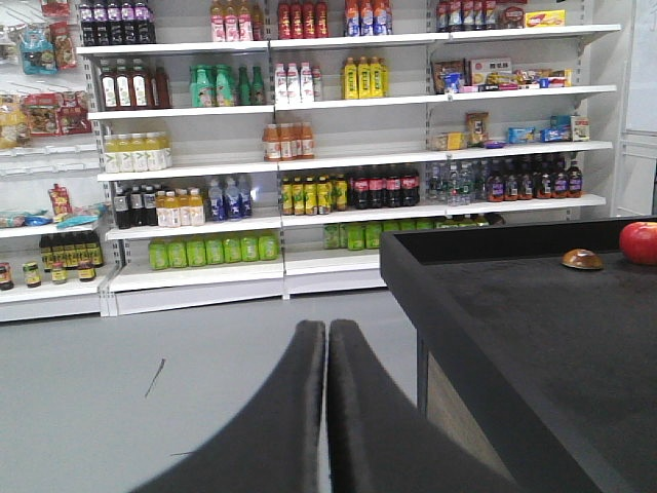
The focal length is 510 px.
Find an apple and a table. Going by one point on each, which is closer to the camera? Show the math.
Apple: pixel (639, 243), depth ≈ 101.1 cm
Table: pixel (534, 340), depth ≈ 73.5 cm
Comparison: 73.5 < 101.1
Answer: table
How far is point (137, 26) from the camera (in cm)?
240.8
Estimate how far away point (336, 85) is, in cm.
279.8
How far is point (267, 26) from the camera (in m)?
2.684
